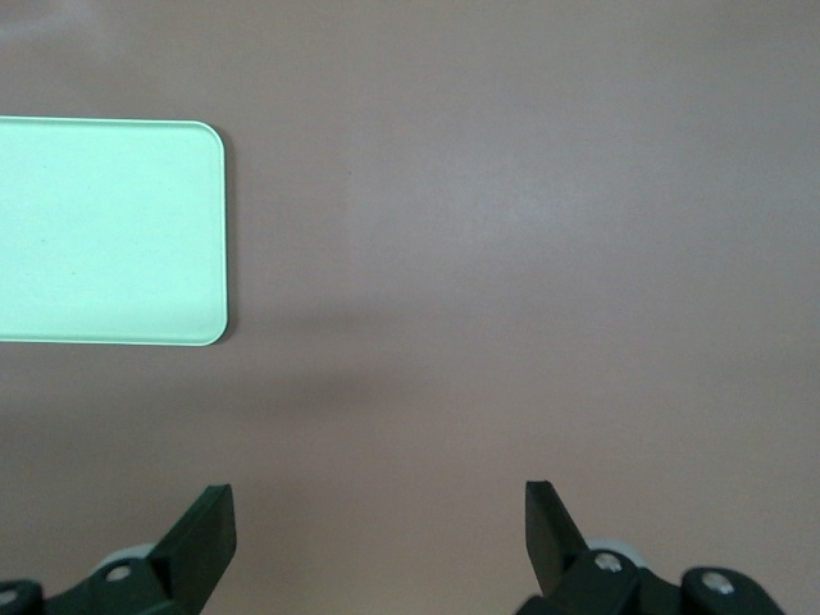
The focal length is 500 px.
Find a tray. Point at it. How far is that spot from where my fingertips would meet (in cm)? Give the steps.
Where the fingertips would meet: at (380, 490), depth: about 16.4 cm
Tray: at (112, 204), depth: about 58.8 cm
Ahead = object depth - fingertip depth = 58.8 - 16.4 = 42.4 cm
Right of the fingertips: about -35.0 cm
Down from the fingertips: about -18.6 cm
Total distance = sqrt(ahead^2 + right^2 + down^2) = sqrt(42.4^2 + (-35.0)^2 + (-18.6)^2) = 58.0 cm
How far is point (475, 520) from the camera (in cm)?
63.6
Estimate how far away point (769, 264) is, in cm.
59.8
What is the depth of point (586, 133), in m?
0.581
